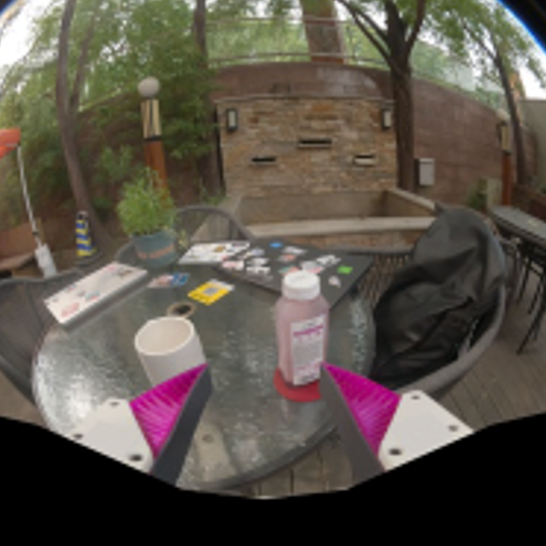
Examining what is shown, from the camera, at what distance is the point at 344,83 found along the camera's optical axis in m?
2.784

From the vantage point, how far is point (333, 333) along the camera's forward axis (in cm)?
40.1

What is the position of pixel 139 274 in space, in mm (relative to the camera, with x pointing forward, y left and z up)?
(656, 376, -6)

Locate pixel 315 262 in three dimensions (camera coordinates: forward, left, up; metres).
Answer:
(0.594, -0.099, 0.024)

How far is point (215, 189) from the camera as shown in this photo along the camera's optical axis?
329.8 centimetres

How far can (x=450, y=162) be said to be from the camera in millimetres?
3199

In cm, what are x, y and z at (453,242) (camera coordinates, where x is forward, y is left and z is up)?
(42.4, -37.0, 6.0)

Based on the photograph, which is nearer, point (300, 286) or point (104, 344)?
point (300, 286)

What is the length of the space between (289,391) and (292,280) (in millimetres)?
149

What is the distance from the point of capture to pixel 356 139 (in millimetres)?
3125

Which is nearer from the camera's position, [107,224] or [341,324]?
[341,324]

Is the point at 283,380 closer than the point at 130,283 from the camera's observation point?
Yes

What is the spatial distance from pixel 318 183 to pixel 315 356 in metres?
3.472

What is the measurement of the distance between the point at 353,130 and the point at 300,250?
10.714 ft

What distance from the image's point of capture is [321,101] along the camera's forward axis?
2902mm

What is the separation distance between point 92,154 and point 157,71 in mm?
1378

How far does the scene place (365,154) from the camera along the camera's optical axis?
3215 mm

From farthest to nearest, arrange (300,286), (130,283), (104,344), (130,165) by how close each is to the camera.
(130,165) → (130,283) → (104,344) → (300,286)

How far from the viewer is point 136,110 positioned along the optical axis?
2.229m

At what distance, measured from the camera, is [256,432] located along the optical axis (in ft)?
0.813

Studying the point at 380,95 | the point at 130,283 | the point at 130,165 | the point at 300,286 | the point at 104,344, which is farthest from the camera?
the point at 380,95

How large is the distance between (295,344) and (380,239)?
69.56 inches

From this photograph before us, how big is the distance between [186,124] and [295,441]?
9.955ft
